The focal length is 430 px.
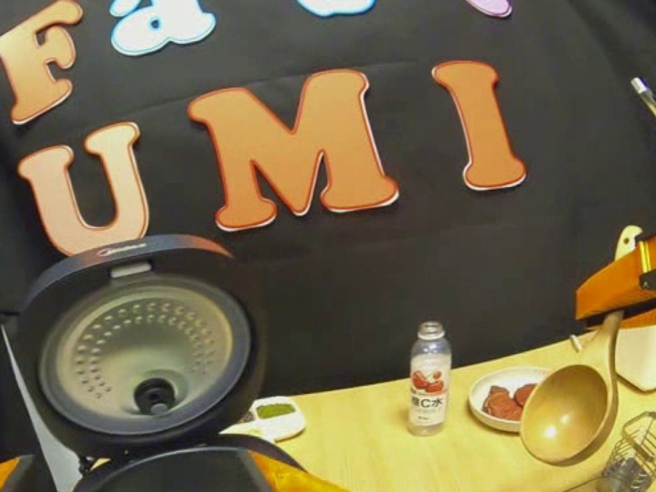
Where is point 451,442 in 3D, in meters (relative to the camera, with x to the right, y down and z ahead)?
(0.225, 0.314, 0.583)

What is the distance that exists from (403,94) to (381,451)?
697mm

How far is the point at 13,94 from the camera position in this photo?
2.494 ft

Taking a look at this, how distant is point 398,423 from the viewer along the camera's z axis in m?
0.666

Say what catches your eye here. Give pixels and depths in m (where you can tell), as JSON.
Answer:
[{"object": "wooden table", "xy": [412, 458], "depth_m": 0.556}, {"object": "small bottle", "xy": [430, 377], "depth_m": 0.600}, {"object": "wooden spoon", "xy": [571, 405]}, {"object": "wire chopstick holder", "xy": [638, 458]}]

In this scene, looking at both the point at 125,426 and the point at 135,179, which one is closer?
the point at 125,426

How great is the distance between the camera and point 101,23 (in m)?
0.756

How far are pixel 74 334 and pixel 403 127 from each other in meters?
0.712

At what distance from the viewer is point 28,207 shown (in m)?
0.839

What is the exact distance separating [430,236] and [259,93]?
44.6cm

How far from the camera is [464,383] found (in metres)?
0.776

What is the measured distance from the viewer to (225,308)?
14.07 inches

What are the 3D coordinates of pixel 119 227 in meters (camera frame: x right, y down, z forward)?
(-0.430, -0.049, 0.808)

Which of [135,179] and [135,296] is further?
[135,179]

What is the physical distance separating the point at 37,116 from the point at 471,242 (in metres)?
0.991

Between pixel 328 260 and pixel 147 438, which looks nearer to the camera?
pixel 147 438

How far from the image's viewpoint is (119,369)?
0.339 metres

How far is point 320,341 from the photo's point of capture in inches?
33.08
